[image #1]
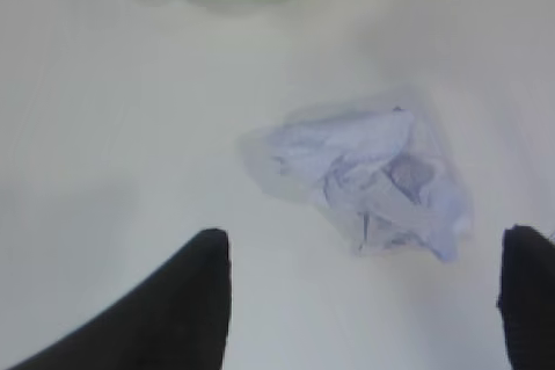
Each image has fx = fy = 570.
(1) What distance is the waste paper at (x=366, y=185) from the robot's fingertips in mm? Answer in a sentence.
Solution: The waste paper at (x=366, y=185) is located 217 mm from the end effector's fingertips.
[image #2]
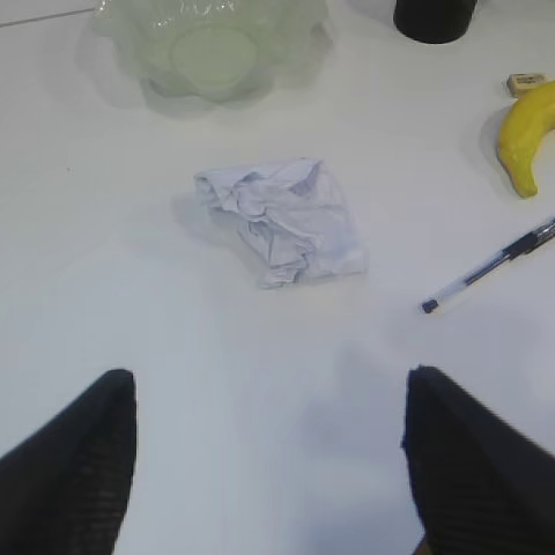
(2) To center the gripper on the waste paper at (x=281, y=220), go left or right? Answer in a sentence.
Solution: For alignment with the waste paper at (x=281, y=220), the direction of travel is right.
